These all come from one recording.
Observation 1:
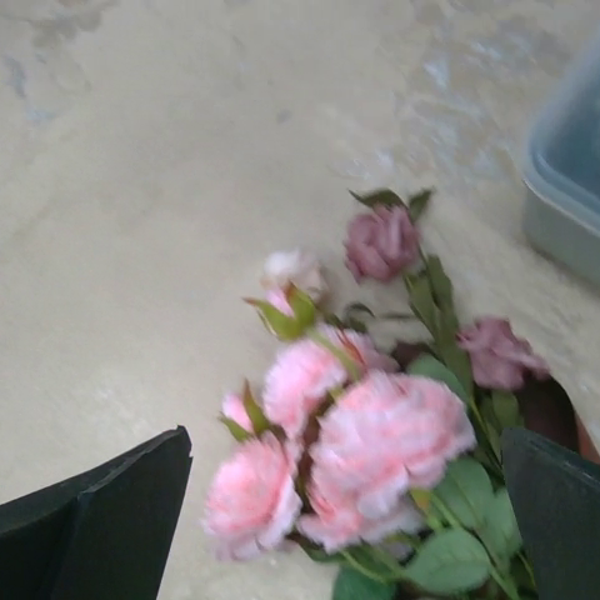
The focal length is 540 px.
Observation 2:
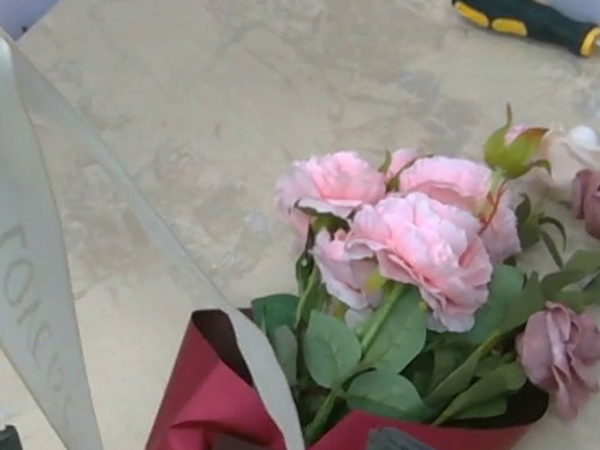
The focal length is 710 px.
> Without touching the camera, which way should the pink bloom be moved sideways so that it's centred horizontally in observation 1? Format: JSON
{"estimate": "left"}
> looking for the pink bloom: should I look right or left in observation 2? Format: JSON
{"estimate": "right"}
